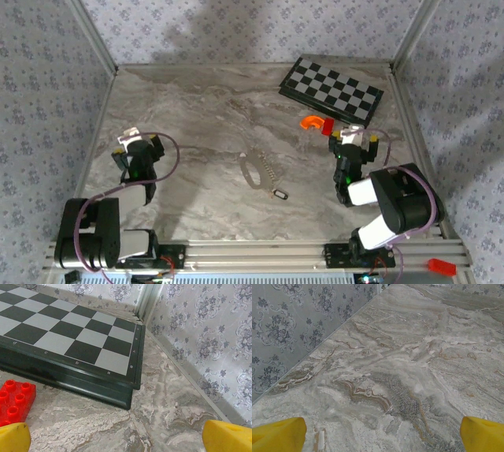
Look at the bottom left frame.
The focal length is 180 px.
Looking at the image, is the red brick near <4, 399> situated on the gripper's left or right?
Left.

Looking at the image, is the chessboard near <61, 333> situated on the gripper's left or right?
Left.

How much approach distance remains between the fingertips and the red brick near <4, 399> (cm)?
6.9 centimeters.

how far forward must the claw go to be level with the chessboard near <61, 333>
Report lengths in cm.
17.6 centimeters.

